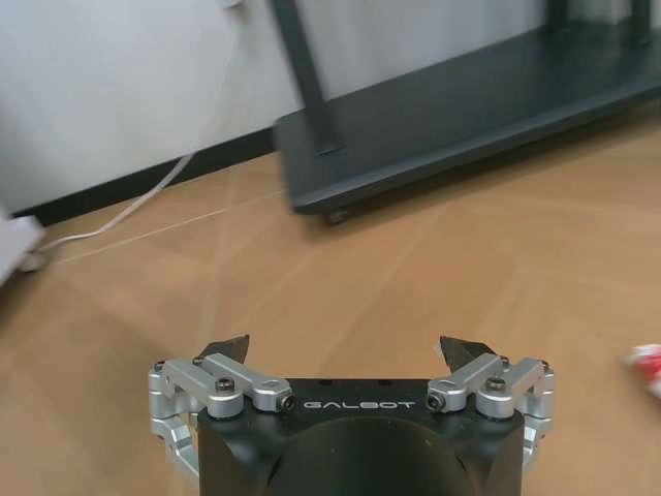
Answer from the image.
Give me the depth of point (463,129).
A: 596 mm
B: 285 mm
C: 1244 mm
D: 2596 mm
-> A
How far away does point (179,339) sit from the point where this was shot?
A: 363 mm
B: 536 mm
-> B
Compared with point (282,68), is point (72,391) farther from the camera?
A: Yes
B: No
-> B
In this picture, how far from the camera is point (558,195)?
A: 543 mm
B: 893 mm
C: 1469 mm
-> A
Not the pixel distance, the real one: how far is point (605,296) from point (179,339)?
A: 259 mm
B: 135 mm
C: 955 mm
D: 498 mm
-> D
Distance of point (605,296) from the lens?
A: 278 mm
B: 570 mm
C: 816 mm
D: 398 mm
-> D
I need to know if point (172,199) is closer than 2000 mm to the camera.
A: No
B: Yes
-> B
